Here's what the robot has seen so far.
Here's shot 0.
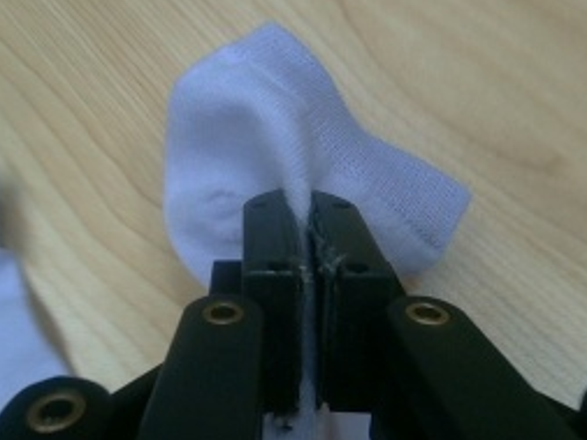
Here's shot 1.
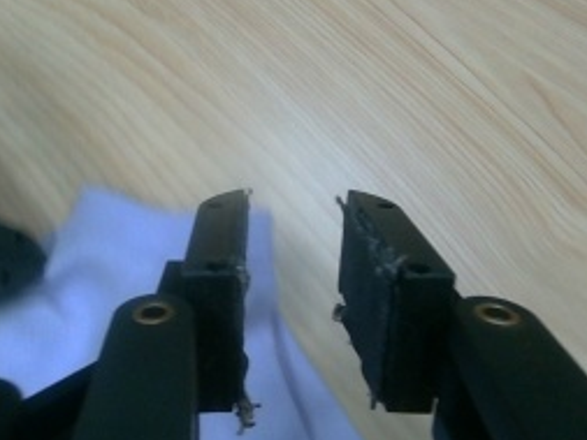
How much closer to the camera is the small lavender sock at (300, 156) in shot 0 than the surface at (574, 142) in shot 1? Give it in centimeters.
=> 8 cm
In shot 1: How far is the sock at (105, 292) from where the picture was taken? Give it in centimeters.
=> 16 cm
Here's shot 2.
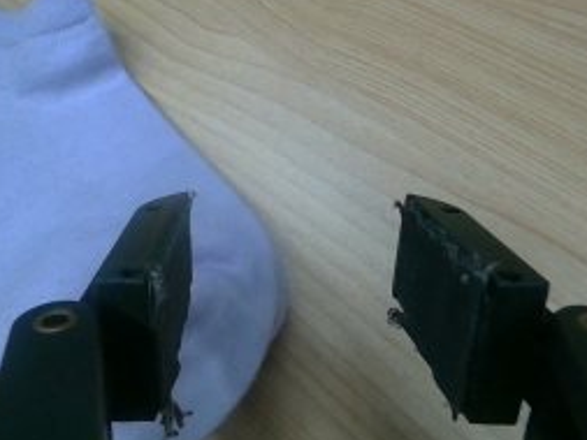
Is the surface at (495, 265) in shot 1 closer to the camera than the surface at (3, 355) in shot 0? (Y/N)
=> N
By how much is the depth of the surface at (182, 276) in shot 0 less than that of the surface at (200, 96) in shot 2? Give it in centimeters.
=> 4 cm
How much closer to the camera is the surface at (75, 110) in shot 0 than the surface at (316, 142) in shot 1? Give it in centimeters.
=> 3 cm
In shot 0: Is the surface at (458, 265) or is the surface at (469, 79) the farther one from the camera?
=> the surface at (469, 79)
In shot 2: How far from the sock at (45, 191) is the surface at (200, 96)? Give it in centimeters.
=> 6 cm
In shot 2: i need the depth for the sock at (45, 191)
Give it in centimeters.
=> 16 cm
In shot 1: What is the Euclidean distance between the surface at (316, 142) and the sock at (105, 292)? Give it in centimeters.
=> 9 cm
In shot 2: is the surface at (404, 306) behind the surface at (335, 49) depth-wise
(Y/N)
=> N
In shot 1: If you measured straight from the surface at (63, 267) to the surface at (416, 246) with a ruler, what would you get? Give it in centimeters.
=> 12 cm
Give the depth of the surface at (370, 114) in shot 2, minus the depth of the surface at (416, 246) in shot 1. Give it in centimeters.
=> 9 cm
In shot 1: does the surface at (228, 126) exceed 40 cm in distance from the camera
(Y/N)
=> N
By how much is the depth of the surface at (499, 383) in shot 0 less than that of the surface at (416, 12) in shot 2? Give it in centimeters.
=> 13 cm
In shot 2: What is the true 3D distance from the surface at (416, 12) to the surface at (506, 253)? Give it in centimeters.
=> 14 cm
